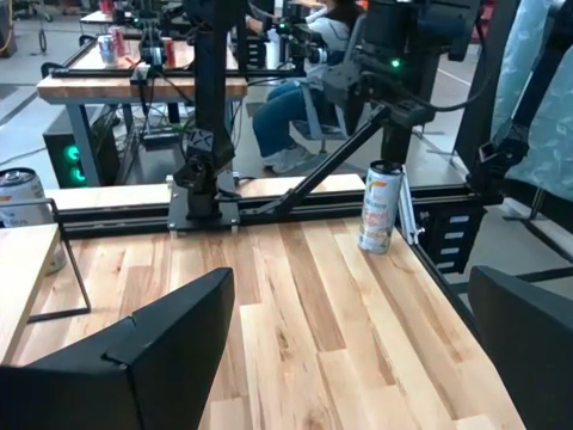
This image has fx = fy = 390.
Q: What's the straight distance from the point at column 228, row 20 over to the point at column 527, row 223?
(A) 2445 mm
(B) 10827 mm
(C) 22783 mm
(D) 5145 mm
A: (A) 2445 mm
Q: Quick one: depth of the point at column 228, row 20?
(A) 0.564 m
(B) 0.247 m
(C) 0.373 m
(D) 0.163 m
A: (A) 0.564 m
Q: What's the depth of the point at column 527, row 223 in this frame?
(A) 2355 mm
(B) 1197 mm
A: (A) 2355 mm
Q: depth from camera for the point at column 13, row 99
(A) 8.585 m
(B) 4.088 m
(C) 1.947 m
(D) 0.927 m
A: (B) 4.088 m
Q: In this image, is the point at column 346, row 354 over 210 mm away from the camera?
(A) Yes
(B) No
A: (A) Yes
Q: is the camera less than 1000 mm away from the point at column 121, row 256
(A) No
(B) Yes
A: (B) Yes
